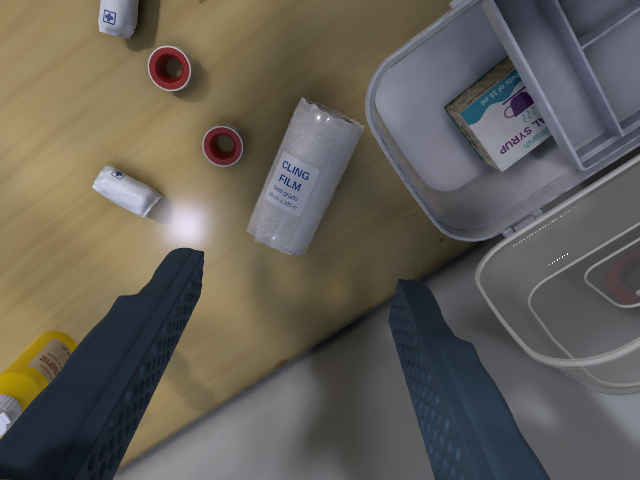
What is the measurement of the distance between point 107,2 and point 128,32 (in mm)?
24

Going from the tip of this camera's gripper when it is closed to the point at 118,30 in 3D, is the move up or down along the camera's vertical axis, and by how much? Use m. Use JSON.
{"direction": "up", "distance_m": 0.171}

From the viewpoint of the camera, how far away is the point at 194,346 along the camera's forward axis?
0.480 metres

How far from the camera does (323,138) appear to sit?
0.359 meters

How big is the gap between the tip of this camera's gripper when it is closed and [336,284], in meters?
0.294

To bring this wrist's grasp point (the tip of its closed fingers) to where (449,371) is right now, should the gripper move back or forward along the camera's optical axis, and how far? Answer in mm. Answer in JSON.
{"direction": "back", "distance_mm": 51}

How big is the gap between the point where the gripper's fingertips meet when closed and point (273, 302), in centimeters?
30.3

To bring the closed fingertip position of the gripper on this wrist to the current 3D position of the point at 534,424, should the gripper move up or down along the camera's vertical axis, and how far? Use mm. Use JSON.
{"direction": "down", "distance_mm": 83}

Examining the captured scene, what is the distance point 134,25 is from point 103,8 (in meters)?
0.023

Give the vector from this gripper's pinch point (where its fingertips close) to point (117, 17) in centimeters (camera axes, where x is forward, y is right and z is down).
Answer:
(18.8, -14.0, -17.8)

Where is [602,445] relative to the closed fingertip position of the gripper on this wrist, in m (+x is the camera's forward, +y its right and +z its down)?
(0.064, 0.141, 0.081)

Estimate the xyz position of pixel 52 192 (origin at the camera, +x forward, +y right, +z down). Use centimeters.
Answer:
(42.5, -23.2, -4.1)

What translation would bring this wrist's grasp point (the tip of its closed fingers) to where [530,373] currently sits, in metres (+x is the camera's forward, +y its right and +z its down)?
(0.125, 0.133, 0.064)

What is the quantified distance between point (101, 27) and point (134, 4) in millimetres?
30

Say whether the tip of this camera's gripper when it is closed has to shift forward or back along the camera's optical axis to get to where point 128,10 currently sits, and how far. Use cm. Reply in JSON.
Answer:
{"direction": "forward", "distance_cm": 19.1}

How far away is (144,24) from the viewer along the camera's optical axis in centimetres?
38.1

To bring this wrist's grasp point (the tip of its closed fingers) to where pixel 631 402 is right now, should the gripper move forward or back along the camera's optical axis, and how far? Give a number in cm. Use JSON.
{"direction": "forward", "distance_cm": 7.2}

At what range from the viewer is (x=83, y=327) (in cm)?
47.1

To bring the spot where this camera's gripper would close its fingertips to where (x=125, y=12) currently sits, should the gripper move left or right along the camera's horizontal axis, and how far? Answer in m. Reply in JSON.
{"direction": "left", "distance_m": 0.135}

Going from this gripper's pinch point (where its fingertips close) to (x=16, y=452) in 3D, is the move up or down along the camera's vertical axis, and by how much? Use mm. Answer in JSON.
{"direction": "down", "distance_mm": 17}
